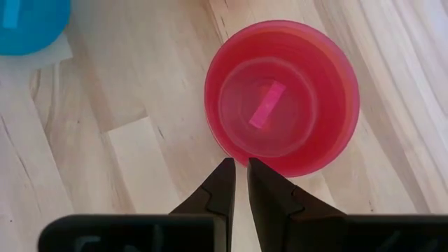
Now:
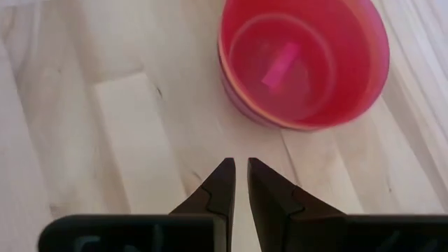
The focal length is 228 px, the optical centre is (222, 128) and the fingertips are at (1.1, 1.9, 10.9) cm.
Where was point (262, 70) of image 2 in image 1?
[250, 110]
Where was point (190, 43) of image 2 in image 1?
[186, 88]
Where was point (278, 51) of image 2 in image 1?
[266, 92]
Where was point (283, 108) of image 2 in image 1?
[270, 144]
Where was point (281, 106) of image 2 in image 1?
[269, 142]
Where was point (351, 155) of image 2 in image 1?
[336, 181]
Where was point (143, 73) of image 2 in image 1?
[147, 117]
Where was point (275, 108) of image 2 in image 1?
[263, 144]
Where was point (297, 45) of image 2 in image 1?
[284, 86]
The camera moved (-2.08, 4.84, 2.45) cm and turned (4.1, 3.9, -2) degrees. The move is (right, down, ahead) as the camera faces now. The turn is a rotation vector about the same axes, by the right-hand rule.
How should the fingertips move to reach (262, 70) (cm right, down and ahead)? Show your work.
Same point in image 1: (250, 110)
Lens distortion: small
Without the rotation = (250, 110) rotated by (-4.1, -3.9, 2) degrees = (235, 127)
Parallax in y = 127 − 70 = 57 px
Pixels from centre = 127 − 128 = -1 px
Depth = (focal length × move down − pixels from centre × move ahead) / parallax = (228 × 4.84 − (-1) × 2.45) / 57 = (1103.52 − (-2.45)) / 57 = 1105.97 / 57 = 19.4 cm
Right of the camera = (x − centre x) × depth / focal length = (262 − 222) × 19.4 / 228 = 3.4 cm
Down from the camera = (y − centre y) × depth / focal length = (70 − 128) × 19.4 / 228 = -4.9 cm
From the fingertips = (right, down, depth) − fingertips = (3.4, -4.9, 19.4) − (1.1, 1.9, 10.9) = (2.3, -6.8, 8.5) cm
Between the fingers? no
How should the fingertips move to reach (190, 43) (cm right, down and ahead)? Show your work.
Same point in image 1: (186, 88)
Lens distortion: small
Without the rotation = (186, 88) rotated by (-4.1, -3.9, 2) degrees = (171, 103)
Parallax in y = 103 − 43 = 60 px
Pixels from centre = 103 − 128 = -25 px
Depth = (focal length × move down − pixels from centre × move ahead) / parallax = (228 × 4.84 − (-25) × 2.45) / 60 = (1103.52 − (-61.25)) / 60 = 1164.77 / 60 = 19.4 cm
Right of the camera = (x − centre x) × depth / focal length = (190 − 222) × 19.4 / 228 = -2.7 cm
Down from the camera = (y − centre y) × depth / focal length = (43 − 128) × 19.4 / 228 = -7.2 cm
From the fingertips = (right, down, depth) − fingertips = (-2.7, -7.2, 19.4) − (1.1, 1.9, 10.9) = (-3.8, -9.1, 8.5) cm
Between the fingers? no
